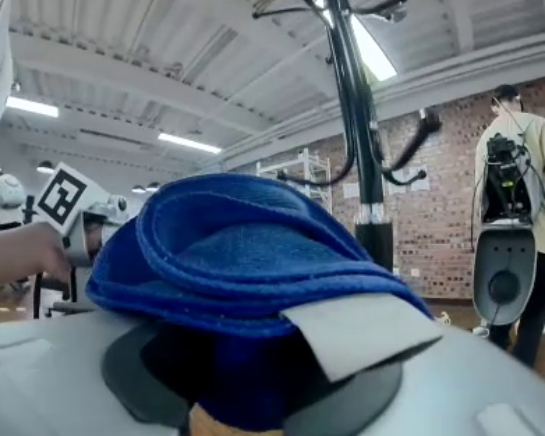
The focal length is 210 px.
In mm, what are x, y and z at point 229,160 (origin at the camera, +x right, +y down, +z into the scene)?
(-1023, -1344, 4763)

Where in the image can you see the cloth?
[234,252]

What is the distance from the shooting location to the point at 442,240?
192.5 centimetres

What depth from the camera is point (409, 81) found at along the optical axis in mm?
1772

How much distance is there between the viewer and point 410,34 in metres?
1.452

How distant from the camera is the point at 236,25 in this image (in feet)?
4.166

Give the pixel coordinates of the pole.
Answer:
(358, 133)

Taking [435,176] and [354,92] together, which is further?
[435,176]

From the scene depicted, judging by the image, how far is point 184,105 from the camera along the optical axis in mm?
2396

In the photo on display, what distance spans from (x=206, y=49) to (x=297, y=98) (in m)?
1.511

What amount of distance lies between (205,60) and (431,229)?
318.0 centimetres

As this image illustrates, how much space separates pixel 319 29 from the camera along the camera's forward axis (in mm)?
1552

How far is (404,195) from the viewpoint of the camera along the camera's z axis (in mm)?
2222

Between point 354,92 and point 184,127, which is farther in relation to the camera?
point 184,127

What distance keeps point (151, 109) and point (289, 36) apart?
2.569 metres

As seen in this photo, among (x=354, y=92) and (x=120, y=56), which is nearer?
(x=354, y=92)

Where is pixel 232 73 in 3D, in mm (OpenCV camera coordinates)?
(-496, -1802, 2211)

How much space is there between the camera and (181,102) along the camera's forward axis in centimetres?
235.7

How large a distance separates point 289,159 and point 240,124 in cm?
103.7
